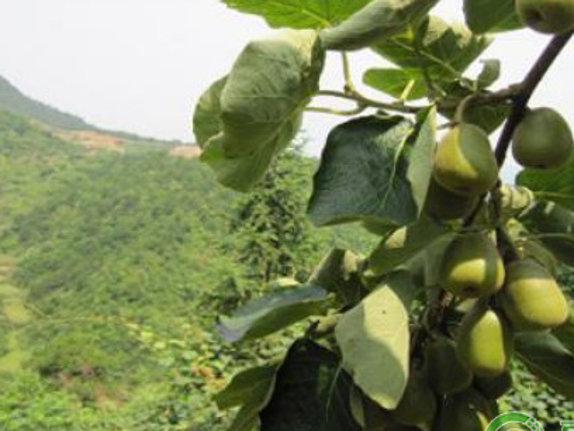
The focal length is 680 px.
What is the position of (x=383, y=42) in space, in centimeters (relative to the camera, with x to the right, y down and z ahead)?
(12, -21, 83)

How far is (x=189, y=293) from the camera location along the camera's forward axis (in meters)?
29.7

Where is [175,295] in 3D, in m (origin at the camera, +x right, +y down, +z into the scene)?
(-5.06, 3.59, 30.57)

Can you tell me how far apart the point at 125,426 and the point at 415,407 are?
637 centimetres

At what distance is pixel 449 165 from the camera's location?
2.16 feet

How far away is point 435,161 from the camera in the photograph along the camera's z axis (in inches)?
26.5

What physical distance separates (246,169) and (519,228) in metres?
0.35

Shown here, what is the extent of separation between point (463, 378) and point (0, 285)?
49.9 m

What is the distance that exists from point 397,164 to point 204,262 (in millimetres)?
31715

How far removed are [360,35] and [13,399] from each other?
27.4 ft

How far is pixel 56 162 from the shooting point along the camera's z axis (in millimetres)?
65332

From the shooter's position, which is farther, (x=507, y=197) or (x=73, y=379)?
(x=73, y=379)

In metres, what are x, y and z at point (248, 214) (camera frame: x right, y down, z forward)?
(-0.48, -0.01, 8.33)

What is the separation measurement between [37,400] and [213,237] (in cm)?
279

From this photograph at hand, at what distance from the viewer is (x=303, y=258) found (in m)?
8.15

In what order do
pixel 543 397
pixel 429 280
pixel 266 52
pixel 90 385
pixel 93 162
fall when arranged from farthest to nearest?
pixel 93 162, pixel 90 385, pixel 543 397, pixel 429 280, pixel 266 52

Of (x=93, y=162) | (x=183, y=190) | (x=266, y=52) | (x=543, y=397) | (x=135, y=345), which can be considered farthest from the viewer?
(x=93, y=162)

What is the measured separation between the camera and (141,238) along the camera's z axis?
3823 centimetres

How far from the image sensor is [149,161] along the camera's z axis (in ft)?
166

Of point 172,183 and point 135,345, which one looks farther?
point 172,183

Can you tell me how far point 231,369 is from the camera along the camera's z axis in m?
5.99

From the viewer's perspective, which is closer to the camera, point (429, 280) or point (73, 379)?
point (429, 280)

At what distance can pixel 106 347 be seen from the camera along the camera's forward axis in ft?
88.9
